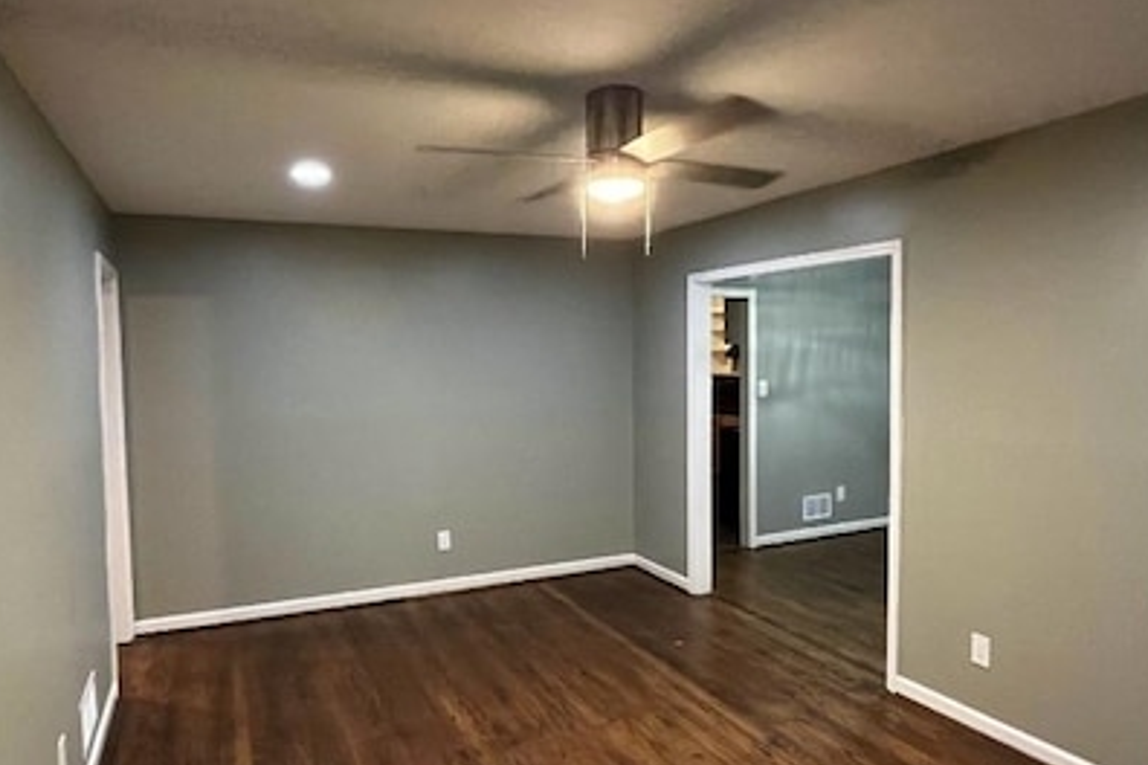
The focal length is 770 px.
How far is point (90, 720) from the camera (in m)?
2.758
